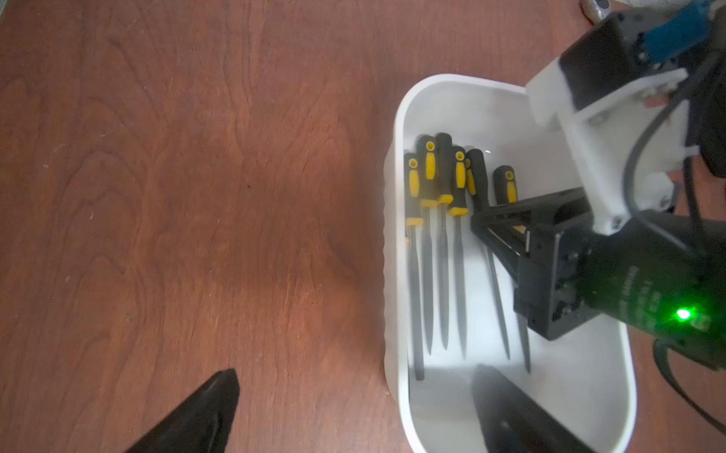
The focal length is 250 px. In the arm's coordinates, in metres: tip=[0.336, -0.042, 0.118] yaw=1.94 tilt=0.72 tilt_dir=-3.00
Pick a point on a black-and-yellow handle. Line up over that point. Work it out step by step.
Black-and-yellow handle: pixel (427, 150)
Going straight down, the gripper lands at: (333, 330)
Error right in the picture: about 0.083 m
Error up in the picture: about 0.148 m
Picture right, in the arm's axes = (cos(yaw), sin(yaw)) = (cos(1.94), sin(1.94)) = (-0.361, 0.933)
Picture up, in the arm's axes = (-sin(yaw), cos(yaw)) = (-0.933, -0.361)
Move = error right * picture right + error up * picture up = 0.083 * (-0.361, 0.933) + 0.148 * (-0.933, -0.361) = (-0.168, 0.024) m
New position = tip + move = (0.336, -0.042) + (-0.168, 0.024) = (0.168, -0.018) m
Length of the move = sqrt((-0.168)^2 + 0.024^2) = 0.170 m
Lined up already (within 0.02 m)? 0.170 >= 0.02, so no
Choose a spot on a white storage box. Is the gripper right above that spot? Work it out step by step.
White storage box: pixel (580, 381)
Going straight down, the gripper lands at: (333, 330)
Error right in the picture: about 0.190 m
Error up in the picture: about -0.037 m
Picture right, in the arm's axes = (cos(yaw), sin(yaw)) = (cos(1.94), sin(1.94)) = (-0.361, 0.933)
Picture up, in the arm's axes = (-sin(yaw), cos(yaw)) = (-0.933, -0.361)
Move = error right * picture right + error up * picture up = 0.190 * (-0.361, 0.933) + (-0.037) * (-0.933, -0.361) = (-0.034, 0.191) m
New position = tip + move = (0.336, -0.042) + (-0.034, 0.191) = (0.302, 0.149) m
Length of the move = sqrt((-0.034)^2 + 0.191^2) = 0.194 m
Lined up (within 0.02 m)? 0.194 >= 0.02, so no
